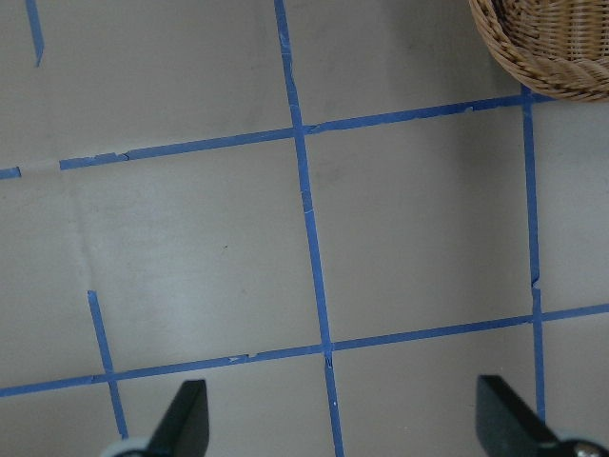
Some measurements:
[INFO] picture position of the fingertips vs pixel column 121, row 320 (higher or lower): Lower
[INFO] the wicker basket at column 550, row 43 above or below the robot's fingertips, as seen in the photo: Above
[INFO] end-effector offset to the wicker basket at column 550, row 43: Right: 22.3 centimeters; up: 21.1 centimeters; forward: 29.4 centimeters
